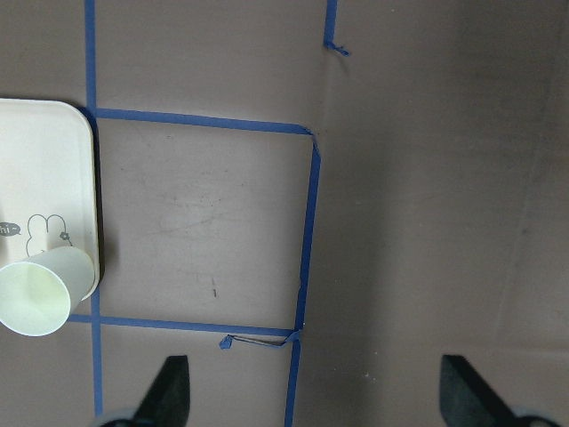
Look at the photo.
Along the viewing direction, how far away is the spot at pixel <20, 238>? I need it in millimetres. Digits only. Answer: 462
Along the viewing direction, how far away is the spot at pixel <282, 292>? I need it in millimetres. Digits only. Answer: 480
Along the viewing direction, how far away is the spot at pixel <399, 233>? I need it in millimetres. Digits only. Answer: 464
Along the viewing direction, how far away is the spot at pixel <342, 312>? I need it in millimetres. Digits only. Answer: 486
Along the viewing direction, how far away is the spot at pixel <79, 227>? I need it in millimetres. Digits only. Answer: 459
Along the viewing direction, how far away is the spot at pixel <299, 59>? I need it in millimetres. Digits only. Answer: 420
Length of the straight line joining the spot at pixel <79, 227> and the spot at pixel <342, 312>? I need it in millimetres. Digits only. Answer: 315
